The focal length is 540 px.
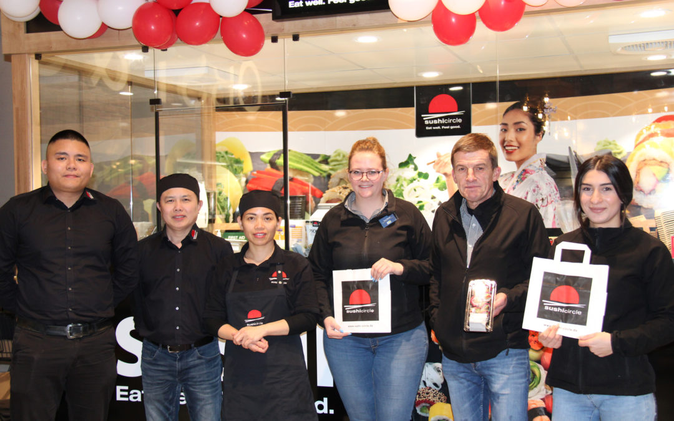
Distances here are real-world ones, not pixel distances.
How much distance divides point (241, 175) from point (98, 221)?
6.94 ft

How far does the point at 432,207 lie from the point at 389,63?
51.9 inches

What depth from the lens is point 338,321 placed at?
8.56 feet

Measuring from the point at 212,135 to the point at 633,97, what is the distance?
137 inches

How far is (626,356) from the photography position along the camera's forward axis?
6.62 feet

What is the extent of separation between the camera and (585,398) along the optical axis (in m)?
2.06

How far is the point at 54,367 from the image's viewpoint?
266cm

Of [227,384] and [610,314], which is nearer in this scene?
[610,314]

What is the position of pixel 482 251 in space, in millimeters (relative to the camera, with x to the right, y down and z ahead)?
(617, 175, 2281)

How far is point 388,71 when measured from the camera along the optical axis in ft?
15.7

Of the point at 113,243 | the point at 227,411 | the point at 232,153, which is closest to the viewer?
the point at 227,411

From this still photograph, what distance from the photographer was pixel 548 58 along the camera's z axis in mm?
4207

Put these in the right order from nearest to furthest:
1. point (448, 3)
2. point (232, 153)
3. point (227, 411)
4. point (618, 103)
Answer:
point (227, 411)
point (448, 3)
point (618, 103)
point (232, 153)

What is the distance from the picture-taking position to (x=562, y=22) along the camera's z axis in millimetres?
4008

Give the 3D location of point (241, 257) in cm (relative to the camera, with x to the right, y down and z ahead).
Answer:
(-46, 23, 258)

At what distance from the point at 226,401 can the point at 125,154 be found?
357cm

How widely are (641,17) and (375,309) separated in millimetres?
3011

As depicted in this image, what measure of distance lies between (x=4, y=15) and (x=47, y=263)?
3136 millimetres

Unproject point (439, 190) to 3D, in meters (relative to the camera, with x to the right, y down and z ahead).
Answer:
(0.90, -0.18, 4.73)

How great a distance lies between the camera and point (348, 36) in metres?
4.52

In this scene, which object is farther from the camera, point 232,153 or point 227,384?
point 232,153

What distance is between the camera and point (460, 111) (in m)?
4.32

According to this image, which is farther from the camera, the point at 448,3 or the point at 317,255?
the point at 448,3
